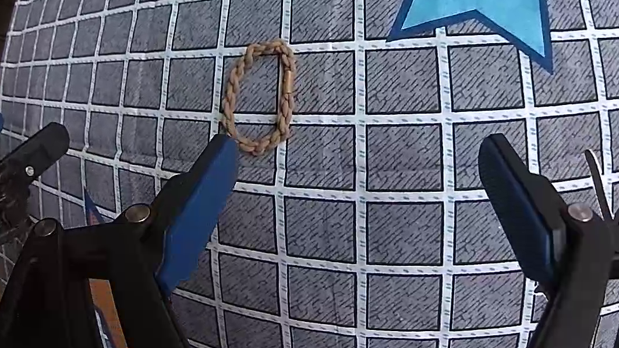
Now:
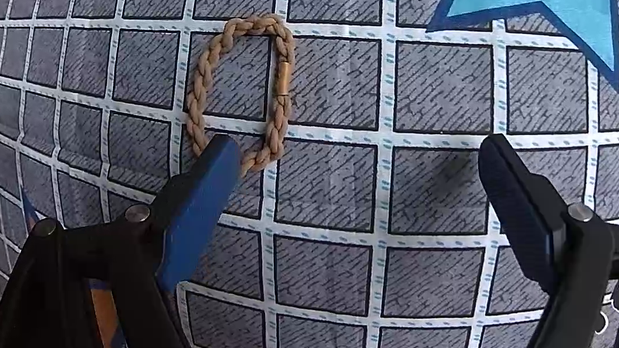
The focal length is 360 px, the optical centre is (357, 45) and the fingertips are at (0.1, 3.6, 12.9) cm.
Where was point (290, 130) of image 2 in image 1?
[294, 118]
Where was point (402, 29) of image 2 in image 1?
[369, 41]
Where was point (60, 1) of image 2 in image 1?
[118, 41]
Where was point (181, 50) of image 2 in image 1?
[217, 69]
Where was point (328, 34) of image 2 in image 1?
[318, 50]
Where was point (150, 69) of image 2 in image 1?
[194, 85]
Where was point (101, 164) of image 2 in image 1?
[156, 159]
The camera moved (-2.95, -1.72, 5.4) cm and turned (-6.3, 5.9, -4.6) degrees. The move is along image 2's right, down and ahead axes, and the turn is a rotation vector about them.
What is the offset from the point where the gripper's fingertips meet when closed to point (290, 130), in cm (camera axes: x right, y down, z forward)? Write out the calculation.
Match in image 1: (294, 118)
Lens distortion: small
Corrected for the turn = (294, 118) rotated by (6.3, -5.9, 4.6) degrees = (252, 72)
Disparity in y = 72 - 130 = -58 px
Pixels from centre = 72 - 45 = 27 px
Depth = (focal length * move down - pixels from centre * move ahead) / disparity = (360 * (-1.72) - 27 * 5.4) / (-58) = (-619.2 - 145.8) / (-58) = -765 / (-58) = 13.2 cm
Right of the camera = (x - centre x) * depth / focal length = (290 - 357) * 13.2 / 360 = -2.5 cm
Down from the camera = (y - centre y) * depth / focal length = (130 - 45) * 13.2 / 360 = 3.1 cm
From the fingertips = (right, down, depth) - fingertips = (-2.5, 3.1, 13.2) - (0.1, 3.6, 12.9) = (-2.6, -0.5, 0.3) cm
Is that point where the fingertips would close? maybe
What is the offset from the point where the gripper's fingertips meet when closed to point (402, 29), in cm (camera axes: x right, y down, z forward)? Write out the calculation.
Match in image 1: (369, 41)
Lens distortion: small
Corrected for the turn = (369, 41) rotated by (6.3, -5.9, 4.6) degrees = (334, 1)
Disparity in x = 334 - 402 = -68 px
Pixels from centre = 334 - 357 = -23 px
Depth = (focal length * move right - pixels from centre * move ahead) / disparity = (360 * (-2.95) - (-23) * 5.4) / (-68) = (-1062 - (-124.2)) / (-68) = -937.8 / (-68) = 13.8 cm
Right of the camera = (x - centre x) * depth / focal length = (402 - 357) * 13.8 / 360 = 1.7 cm
Down from the camera = (y - centre y) * depth / focal length = (29 - 45) * 13.8 / 360 = -0.6 cm
From the fingertips = (right, down, depth) - fingertips = (1.7, -0.6, 13.8) - (0.1, 3.6, 12.9) = (1.6, -4.2, 0.9) cm
Is that point where the fingertips would close? no
